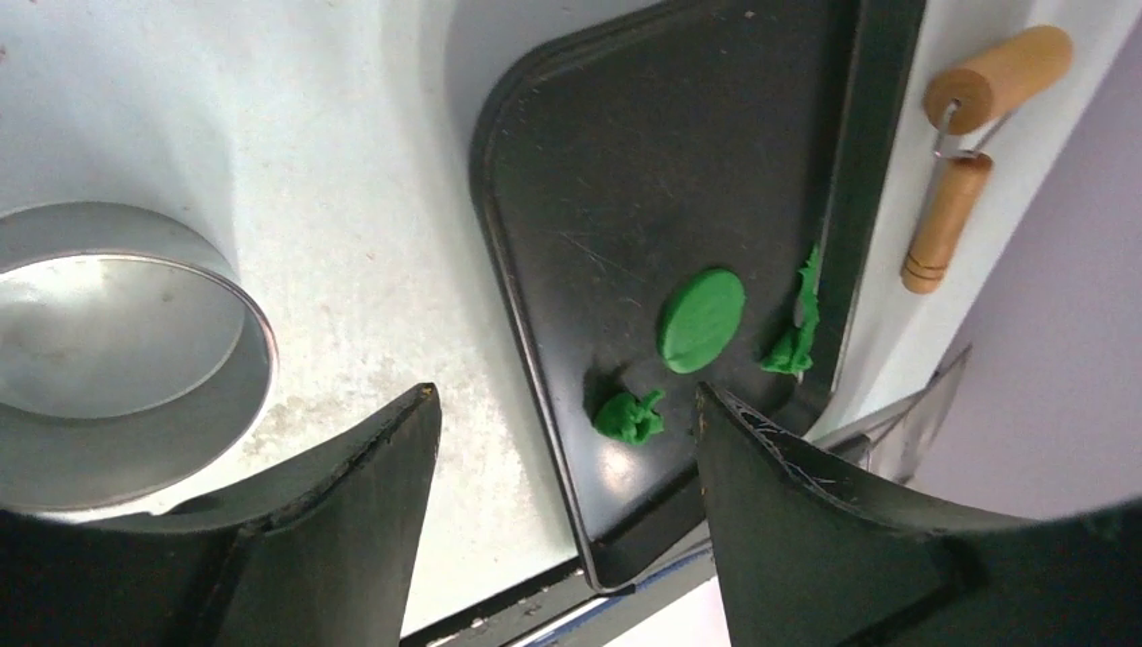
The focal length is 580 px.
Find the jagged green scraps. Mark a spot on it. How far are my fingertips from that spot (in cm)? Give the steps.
Where the fingertips would meet: at (565, 394), depth ~ 14.9 cm
Jagged green scraps: at (628, 415), depth ~ 29.7 cm
Ahead = object depth - fingertip depth = 29.7 - 14.9 = 14.8 cm
Right of the fingertips ~ 3.0 cm
Down from the fingertips ~ 2.9 cm
Total distance = sqrt(ahead**2 + right**2 + down**2) = sqrt(14.8**2 + 3.0**2 + 2.9**2) = 15.4 cm
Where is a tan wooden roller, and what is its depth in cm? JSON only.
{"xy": [997, 81], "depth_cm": 32.9}
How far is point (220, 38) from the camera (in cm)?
13.9
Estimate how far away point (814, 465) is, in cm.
9.0
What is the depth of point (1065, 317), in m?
0.643
